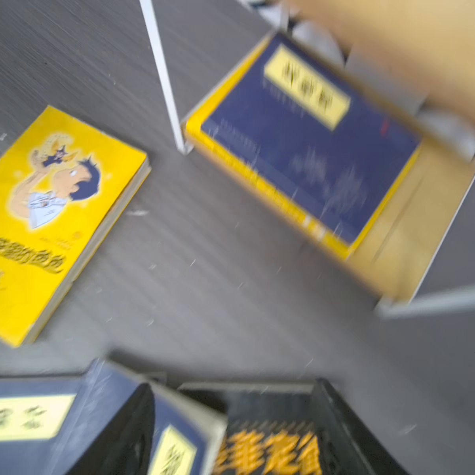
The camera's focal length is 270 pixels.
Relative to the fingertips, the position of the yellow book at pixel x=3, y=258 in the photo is higher.
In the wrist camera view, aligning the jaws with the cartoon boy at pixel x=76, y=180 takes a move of 169 mm to the left and 11 mm up.
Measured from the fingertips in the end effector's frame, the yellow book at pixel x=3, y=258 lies 226 mm to the left, 46 mm down and 168 mm forward.
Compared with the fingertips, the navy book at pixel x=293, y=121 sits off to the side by 60 mm to the right.
